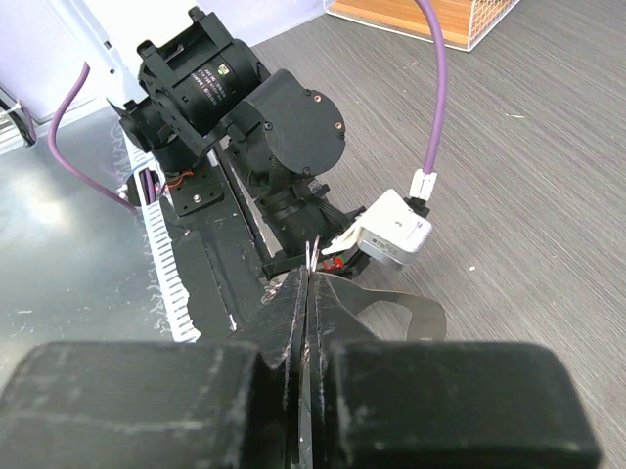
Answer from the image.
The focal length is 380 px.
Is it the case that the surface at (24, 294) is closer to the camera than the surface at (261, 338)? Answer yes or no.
no
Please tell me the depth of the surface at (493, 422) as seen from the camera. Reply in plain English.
The surface at (493, 422) sits about 30 mm away.
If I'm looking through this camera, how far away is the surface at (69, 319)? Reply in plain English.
The depth is 475 mm.
